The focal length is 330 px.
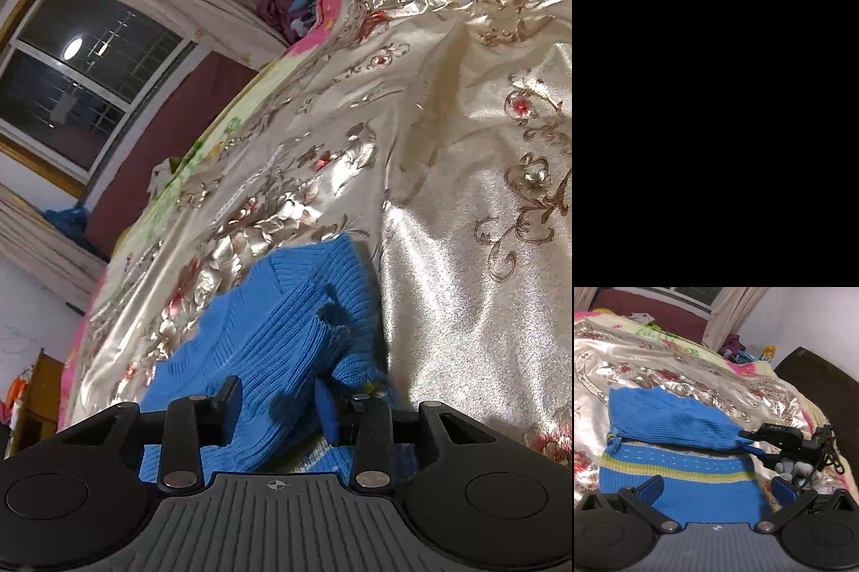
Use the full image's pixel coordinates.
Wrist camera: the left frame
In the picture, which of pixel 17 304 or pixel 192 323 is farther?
pixel 17 304

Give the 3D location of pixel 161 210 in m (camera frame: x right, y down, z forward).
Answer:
(-0.415, -0.256, 1.028)

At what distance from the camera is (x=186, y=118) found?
1729mm

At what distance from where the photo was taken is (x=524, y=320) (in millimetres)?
120

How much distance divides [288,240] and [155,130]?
191.3 centimetres

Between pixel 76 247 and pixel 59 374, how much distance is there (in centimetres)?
106.4

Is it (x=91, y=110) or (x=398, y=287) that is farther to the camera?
(x=91, y=110)

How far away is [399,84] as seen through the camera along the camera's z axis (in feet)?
0.976

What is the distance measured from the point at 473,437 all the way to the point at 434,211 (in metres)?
0.143

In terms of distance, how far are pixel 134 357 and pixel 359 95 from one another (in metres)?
0.503

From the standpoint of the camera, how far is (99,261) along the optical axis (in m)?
2.134

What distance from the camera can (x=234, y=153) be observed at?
2.125 feet

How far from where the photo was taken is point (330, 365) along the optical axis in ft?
0.453

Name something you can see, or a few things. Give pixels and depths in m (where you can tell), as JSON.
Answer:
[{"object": "ribbed blue cloth", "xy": [277, 317], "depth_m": 0.182}, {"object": "wooden cabinet", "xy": [34, 397], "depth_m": 1.152}, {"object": "barred window", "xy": [70, 79]}]

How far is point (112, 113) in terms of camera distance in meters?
1.912

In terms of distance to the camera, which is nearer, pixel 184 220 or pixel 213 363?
pixel 213 363

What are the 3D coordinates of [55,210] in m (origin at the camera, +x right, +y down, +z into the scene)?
(-1.728, -0.601, 1.997)

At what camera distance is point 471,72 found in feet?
0.771
